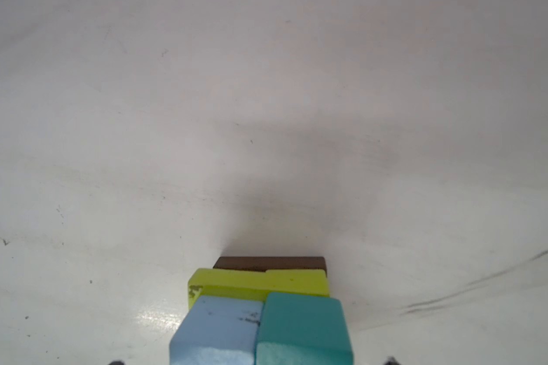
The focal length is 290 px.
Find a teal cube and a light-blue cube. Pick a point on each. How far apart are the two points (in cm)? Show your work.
Teal cube: at (303, 348), depth ≈ 9.0 cm
Light-blue cube: at (214, 340), depth ≈ 9.8 cm
Difference in the image plane ≈ 2.9 cm
Depth difference = 9.8 − 9.0 = 0.8 cm
Straight-line distance = √(difference in the image plane² + depth difference²) = √(2.9² + 0.8²) = 3.0 cm
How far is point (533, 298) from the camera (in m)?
0.15
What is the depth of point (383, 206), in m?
0.15
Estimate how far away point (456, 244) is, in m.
0.15
